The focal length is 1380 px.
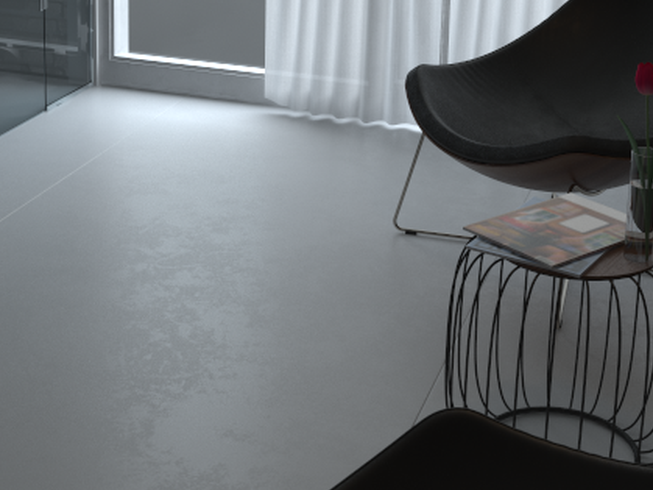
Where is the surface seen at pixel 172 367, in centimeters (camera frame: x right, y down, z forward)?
(-32, 25, 300)

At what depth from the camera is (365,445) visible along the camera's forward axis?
107 inches

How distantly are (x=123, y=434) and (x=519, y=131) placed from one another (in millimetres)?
1381

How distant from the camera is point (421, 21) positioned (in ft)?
14.4

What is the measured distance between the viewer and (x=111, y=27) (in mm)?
4830

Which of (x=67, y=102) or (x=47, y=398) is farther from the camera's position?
(x=67, y=102)

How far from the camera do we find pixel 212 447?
2.71m

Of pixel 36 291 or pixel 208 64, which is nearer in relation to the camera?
pixel 36 291

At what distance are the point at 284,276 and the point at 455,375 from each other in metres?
0.61

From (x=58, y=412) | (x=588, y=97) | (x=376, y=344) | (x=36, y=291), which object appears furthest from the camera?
(x=588, y=97)

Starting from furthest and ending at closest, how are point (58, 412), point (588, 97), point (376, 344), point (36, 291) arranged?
point (588, 97) → point (36, 291) → point (376, 344) → point (58, 412)

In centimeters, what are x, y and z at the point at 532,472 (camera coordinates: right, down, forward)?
(27, 29, 187)

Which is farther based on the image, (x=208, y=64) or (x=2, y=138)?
(x=208, y=64)

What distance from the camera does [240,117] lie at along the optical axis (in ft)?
15.1

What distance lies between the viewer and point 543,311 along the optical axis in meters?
3.29

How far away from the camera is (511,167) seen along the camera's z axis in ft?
10.3

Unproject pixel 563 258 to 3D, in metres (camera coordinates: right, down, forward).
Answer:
(0.42, 0.02, 2.44)

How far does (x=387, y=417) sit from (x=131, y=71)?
2.38m

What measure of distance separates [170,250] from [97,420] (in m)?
0.84

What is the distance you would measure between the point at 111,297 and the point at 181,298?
0.16 metres

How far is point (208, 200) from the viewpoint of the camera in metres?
3.90

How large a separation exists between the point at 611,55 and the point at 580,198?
108 centimetres

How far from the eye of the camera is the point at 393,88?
14.7ft
